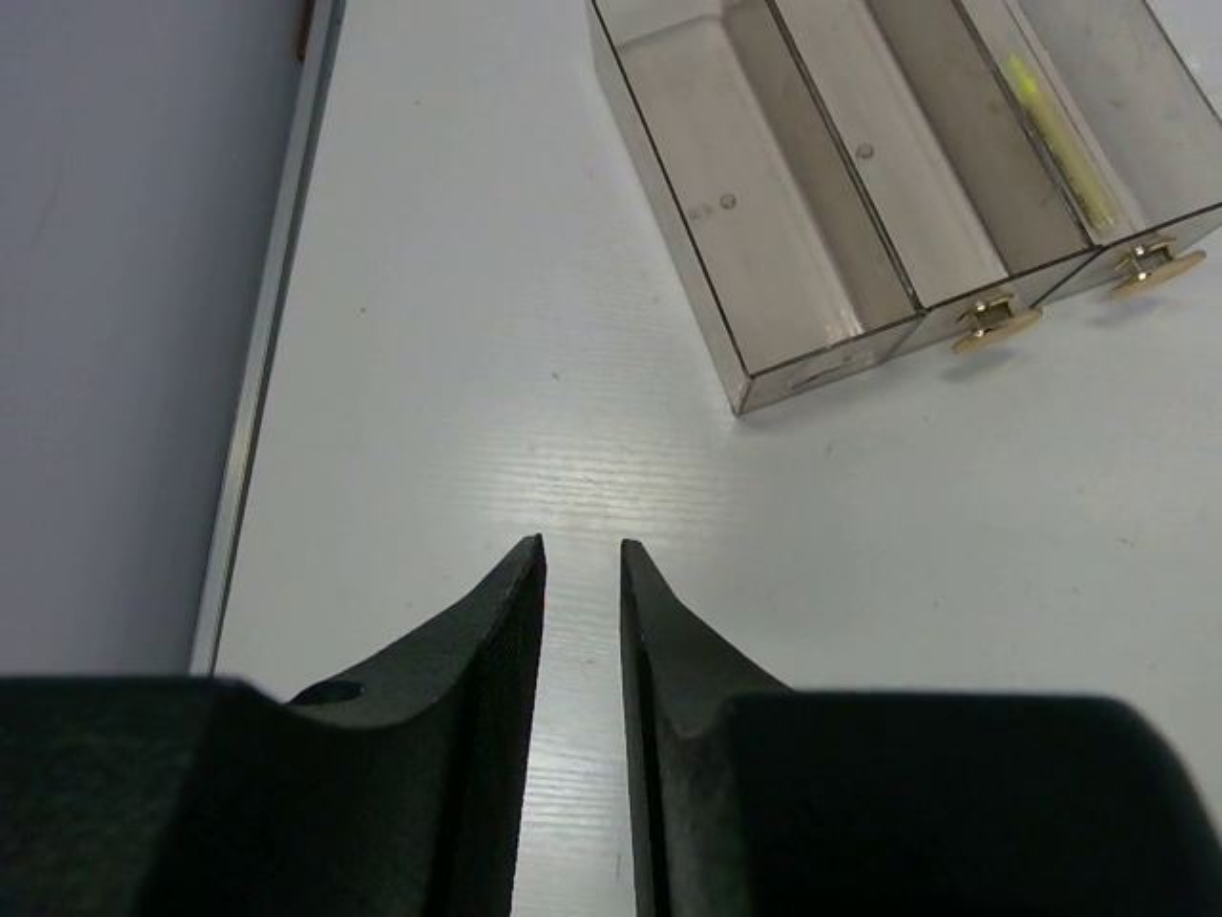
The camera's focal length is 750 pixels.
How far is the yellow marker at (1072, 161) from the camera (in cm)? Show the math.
True size ≈ 11.0 cm
Edge pixels: (1012, 55), (1110, 228)
Apparent size = √((1110 - 1012)² + (228 - 55)²) = 199 px
Depth = focal length × true size / apparent size = 750 × 11.0 / 199 = 41.5 cm
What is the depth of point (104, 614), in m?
0.34
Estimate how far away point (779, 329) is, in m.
0.38
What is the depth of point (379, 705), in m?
0.07
